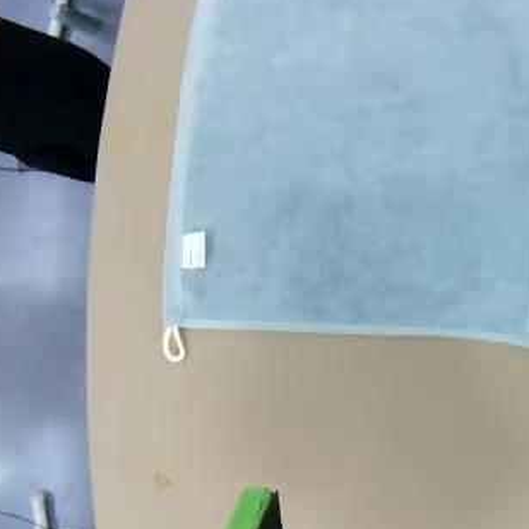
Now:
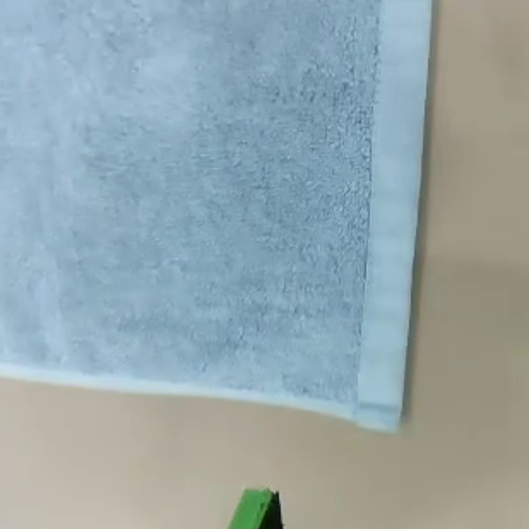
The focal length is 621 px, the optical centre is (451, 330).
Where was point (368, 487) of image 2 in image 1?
[526, 391]
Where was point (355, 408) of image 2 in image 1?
[523, 337]
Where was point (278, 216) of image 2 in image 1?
[489, 230]
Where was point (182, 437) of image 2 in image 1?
[409, 364]
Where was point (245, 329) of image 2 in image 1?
[464, 292]
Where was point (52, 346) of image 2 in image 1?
[326, 307]
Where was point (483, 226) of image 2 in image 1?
out of view
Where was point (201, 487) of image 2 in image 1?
[415, 400]
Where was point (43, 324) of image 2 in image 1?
[323, 293]
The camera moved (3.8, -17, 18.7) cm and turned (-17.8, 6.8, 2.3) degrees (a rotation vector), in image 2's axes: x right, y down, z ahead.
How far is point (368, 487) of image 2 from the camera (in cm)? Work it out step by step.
Match in image 1: (526, 391)
Lens distortion: small
Without the rotation = (526, 391) rotated by (17.8, -6.8, -2.3) degrees = (451, 194)
Disparity in y = 194 - 487 = -293 px
Pixels from centre = 194 - 330 = -136 px
Depth = (focal length × move down - pixels from centre × move ahead) / disparity = (621 × (-17) - (-136) × 18.7) / (-293) = (-10557 - (-2543.2)) / (-293) = -8013.8 / (-293) = 27.4 cm
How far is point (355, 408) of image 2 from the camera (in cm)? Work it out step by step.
Match in image 1: (523, 337)
Lens distortion: small
Without the rotation = (523, 337) rotated by (17.8, -6.8, -2.3) degrees = (446, 137)
Disparity in y = 137 - 408 = -271 px
Pixels from centre = 137 - 330 = -193 px
Depth = (focal length × move down - pixels from centre × move ahead) / disparity = (621 × (-17) - (-193) × 18.7) / (-271) = (-10557 - (-3609.1)) / (-271) = -6947.9 / (-271) = 25.6 cm
